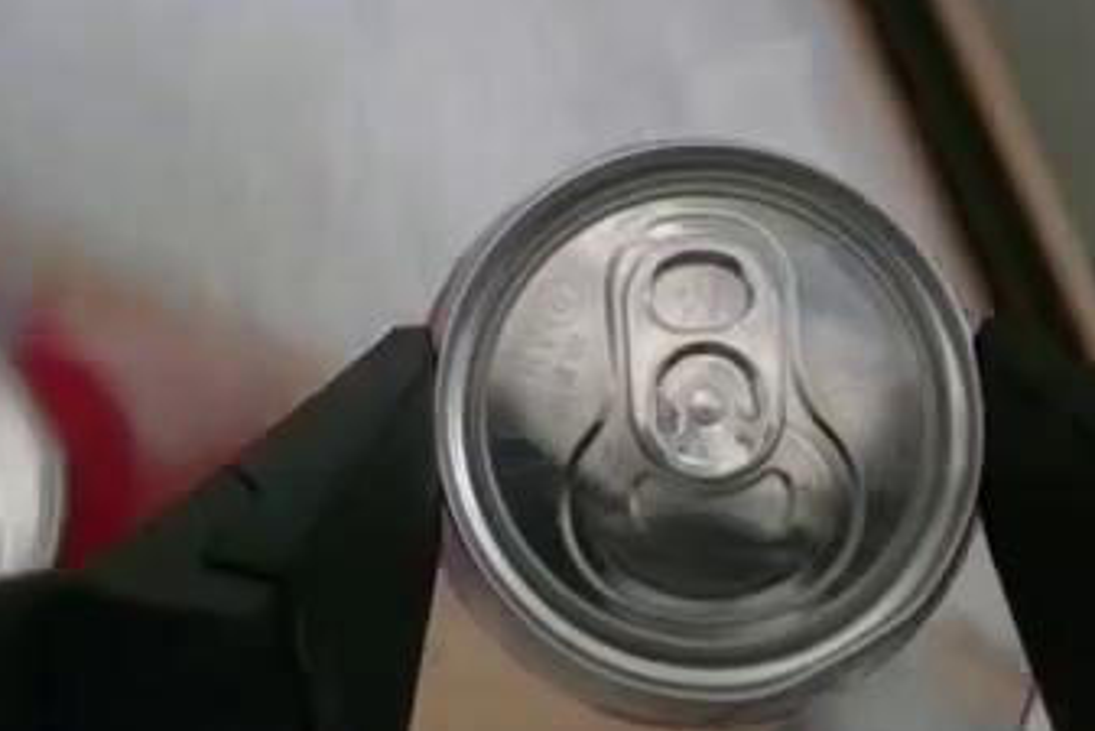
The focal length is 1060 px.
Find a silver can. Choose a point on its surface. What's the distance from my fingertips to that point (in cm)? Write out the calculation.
Where the fingertips would meet: pixel (701, 396), depth: about 10.9 cm
Silver can: pixel (709, 381), depth: about 10.4 cm
Forward = object depth - fingertip depth = 10.4 - 10.9 = -0.5 cm
Right of the fingertips: about 0.0 cm
Down from the fingertips: about -0.2 cm
Total distance = sqrt(forward^2 + right^2 + down^2) = sqrt((-0.5)^2 + 0.0^2 + (-0.2)^2) = 0.5 cm
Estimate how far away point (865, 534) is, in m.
0.101
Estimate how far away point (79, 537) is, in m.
0.169
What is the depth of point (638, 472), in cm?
10.3
